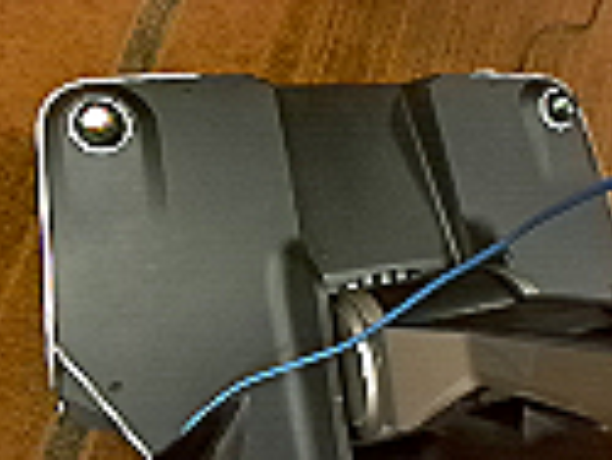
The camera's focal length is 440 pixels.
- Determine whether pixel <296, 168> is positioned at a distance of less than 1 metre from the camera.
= Yes.
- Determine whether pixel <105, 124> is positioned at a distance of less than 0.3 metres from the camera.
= No.
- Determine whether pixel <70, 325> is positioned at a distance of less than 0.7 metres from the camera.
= Yes.
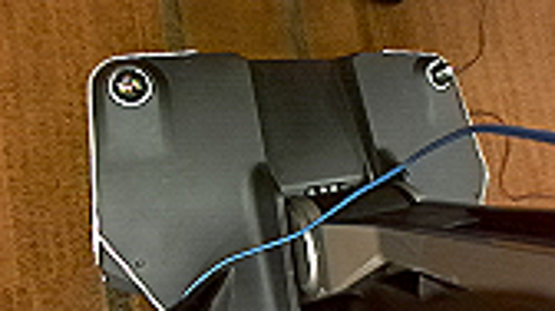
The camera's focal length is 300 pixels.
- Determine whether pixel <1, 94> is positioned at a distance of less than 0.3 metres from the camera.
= No.
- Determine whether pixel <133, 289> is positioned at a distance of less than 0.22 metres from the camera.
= No.
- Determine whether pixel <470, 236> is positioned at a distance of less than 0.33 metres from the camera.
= Yes.
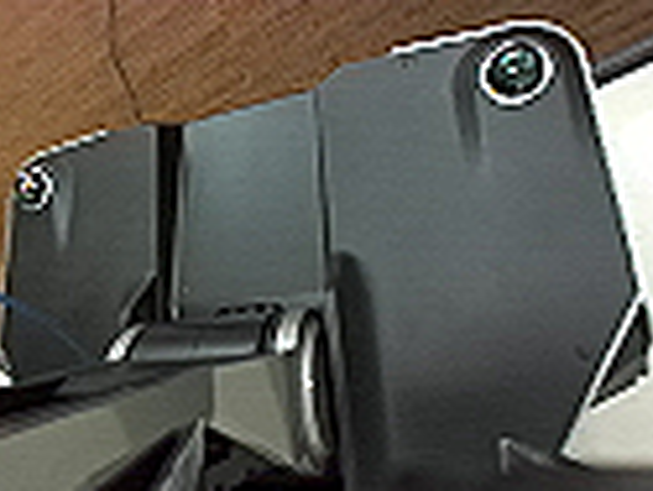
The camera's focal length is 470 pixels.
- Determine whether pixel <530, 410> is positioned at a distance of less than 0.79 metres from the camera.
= Yes.
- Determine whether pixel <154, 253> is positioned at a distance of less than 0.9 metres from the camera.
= Yes.
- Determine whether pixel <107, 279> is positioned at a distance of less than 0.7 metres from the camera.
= Yes.
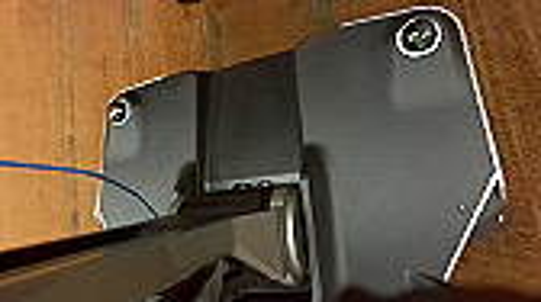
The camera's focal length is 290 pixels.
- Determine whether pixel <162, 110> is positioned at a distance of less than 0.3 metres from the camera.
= No.
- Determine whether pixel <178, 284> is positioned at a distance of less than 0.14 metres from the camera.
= No.
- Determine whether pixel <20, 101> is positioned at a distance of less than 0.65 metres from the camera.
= No.
